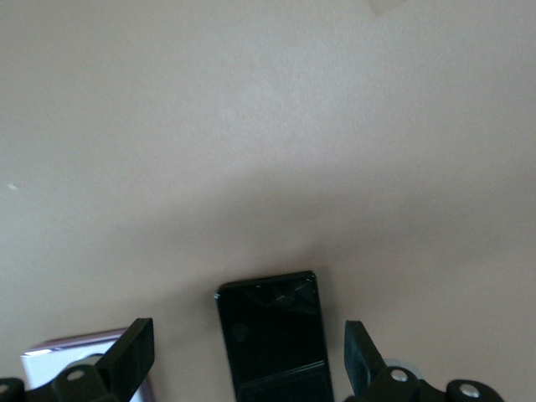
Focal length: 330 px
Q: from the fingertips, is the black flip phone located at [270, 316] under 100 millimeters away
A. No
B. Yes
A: B.
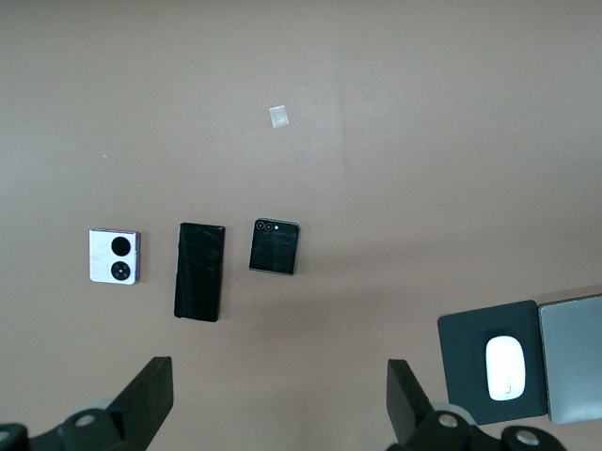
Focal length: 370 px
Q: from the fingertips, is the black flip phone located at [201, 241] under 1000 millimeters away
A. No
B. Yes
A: B.
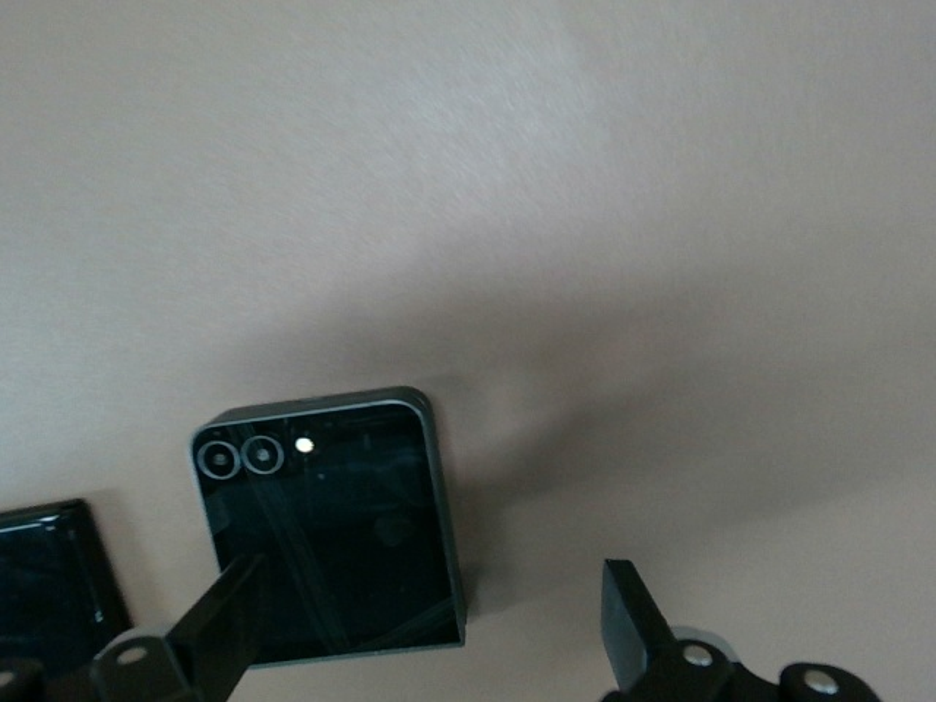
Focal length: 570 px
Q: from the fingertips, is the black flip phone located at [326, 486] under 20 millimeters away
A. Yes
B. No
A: B.
